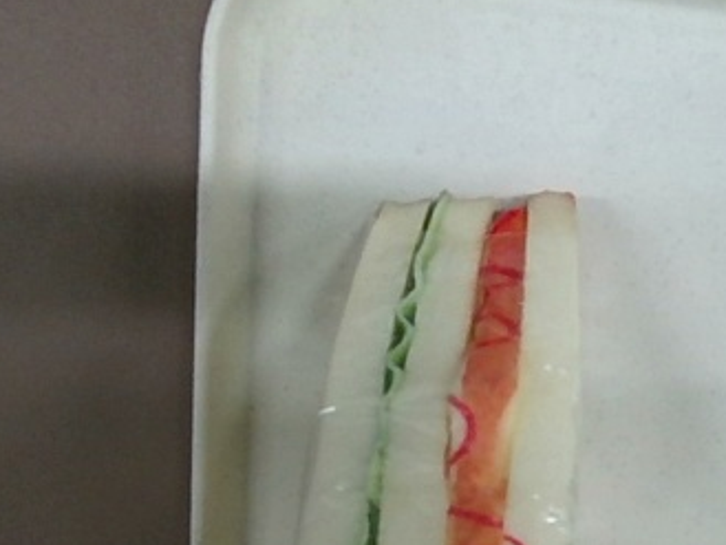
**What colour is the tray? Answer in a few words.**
White or off-white

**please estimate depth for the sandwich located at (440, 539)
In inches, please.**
approximately 5.2 inches

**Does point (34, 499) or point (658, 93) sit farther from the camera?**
point (34, 499)

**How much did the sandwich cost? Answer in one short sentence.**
I can't tell the price of the sandwich from the photo.

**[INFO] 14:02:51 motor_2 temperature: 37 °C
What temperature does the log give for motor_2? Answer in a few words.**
37 °C

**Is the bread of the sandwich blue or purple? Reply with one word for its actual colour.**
White

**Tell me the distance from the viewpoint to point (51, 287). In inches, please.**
approximately 8.7 inches

